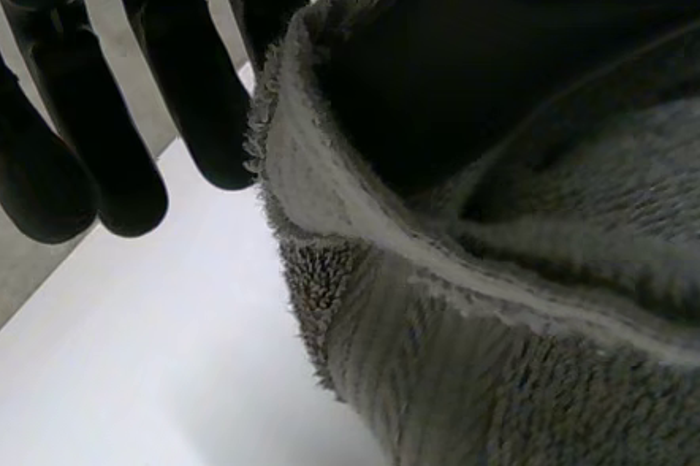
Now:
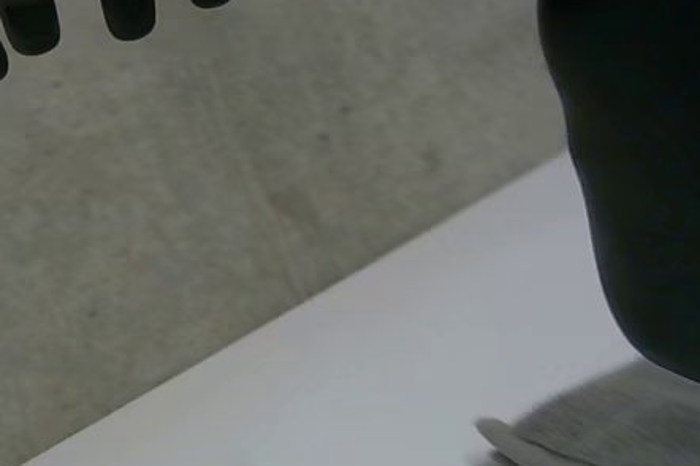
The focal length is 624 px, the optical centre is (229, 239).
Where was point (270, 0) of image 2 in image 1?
out of view
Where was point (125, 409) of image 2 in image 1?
[44, 286]
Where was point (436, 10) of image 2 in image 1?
out of view
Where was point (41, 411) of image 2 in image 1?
out of view
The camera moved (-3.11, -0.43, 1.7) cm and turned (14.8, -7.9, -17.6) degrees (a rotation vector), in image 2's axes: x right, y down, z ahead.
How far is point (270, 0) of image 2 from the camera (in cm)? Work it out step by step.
Same point in image 1: out of view, so can't triangulate
Depth ≈ 66.3 cm
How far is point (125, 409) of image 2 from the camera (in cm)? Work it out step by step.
Same point in image 1: (44, 286)
Lens distortion: small
With the camera's turn undone = (44, 286) rotated by (-14.8, 7.9, 17.6) degrees = (97, 401)
Parallax in x = 97 - 125 = -28 px
Pixels from centre = 97 - 229 = -132 px
Depth = (focal length * move right - pixels from centre * move ahead) / parallax = (624 * (-3.11) - (-132) * 1.7) / (-28) = (-1940.64 - (-224.4)) / (-28) = -1716.24 / (-28) = 61.3 cm
